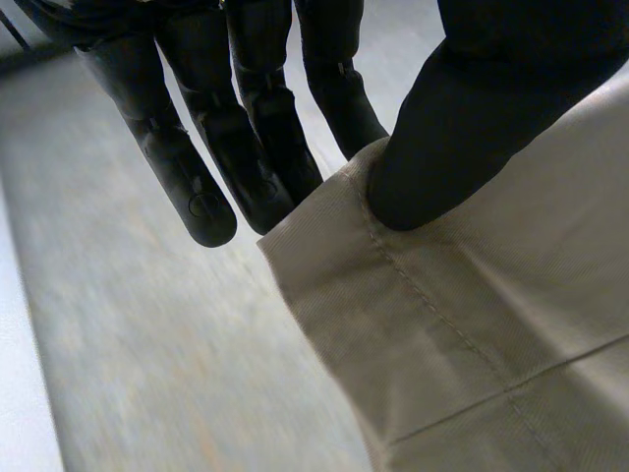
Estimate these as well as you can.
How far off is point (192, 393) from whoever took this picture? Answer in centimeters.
68.9 cm.

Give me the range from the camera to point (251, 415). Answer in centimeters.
66.9 cm.

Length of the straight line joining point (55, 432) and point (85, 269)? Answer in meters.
0.310 m.

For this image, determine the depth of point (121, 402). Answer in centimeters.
68.5 cm.

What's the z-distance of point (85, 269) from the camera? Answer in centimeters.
81.1 cm.

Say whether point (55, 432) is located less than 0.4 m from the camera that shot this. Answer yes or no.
No.

